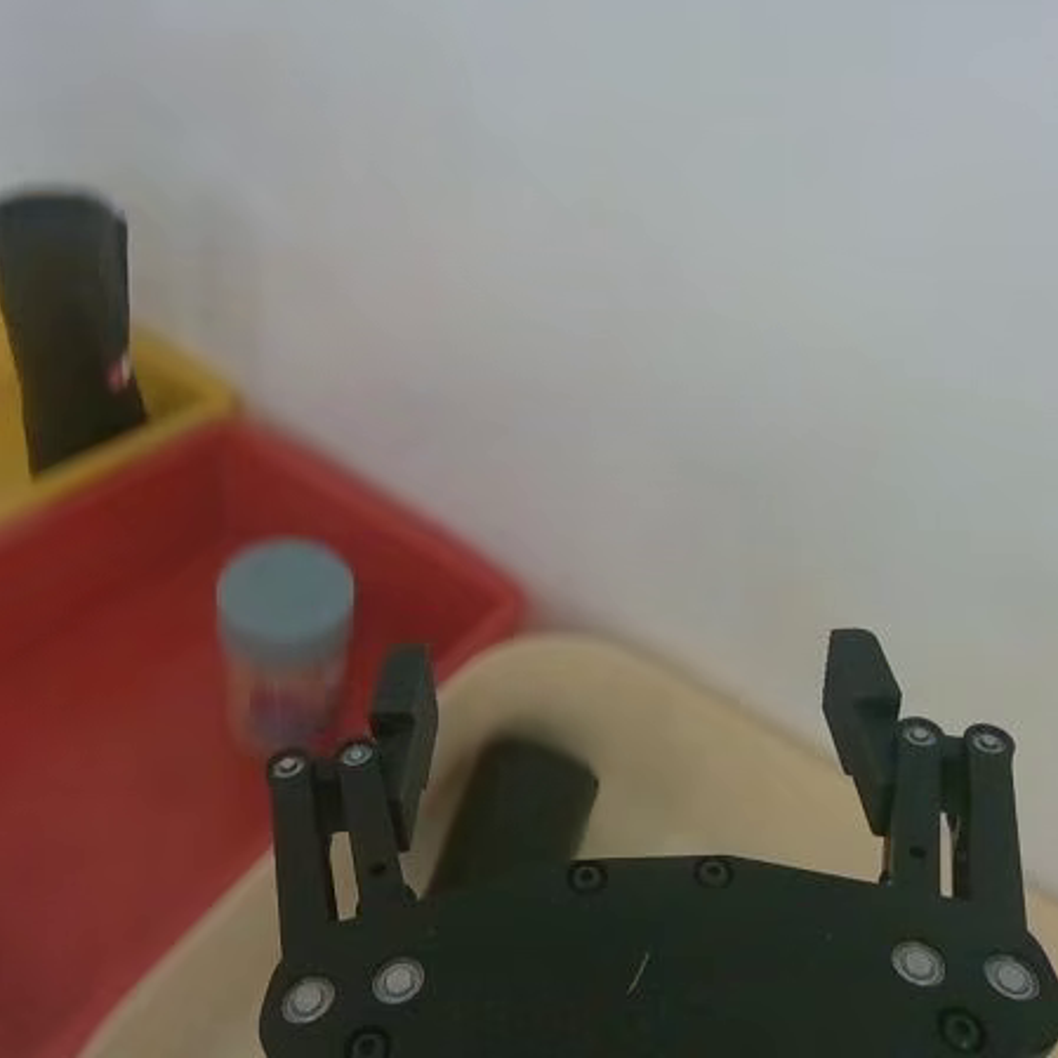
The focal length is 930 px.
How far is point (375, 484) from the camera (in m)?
0.423
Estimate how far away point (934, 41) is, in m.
0.230
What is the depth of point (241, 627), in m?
0.324
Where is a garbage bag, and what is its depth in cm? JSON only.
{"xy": [505, 804], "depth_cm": 34.9}
